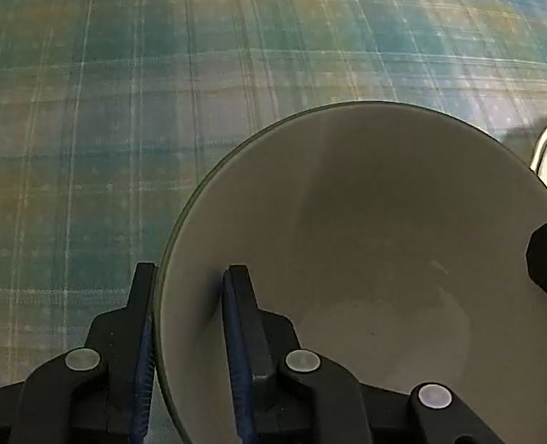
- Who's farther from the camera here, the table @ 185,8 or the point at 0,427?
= table @ 185,8
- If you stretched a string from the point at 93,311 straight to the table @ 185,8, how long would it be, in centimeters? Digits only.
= 18.3
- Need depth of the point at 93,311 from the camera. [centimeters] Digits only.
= 17.4
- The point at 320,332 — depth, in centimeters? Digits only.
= 14.7
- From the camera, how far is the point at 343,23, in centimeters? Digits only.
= 25.3
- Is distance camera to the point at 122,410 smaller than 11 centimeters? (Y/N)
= Y
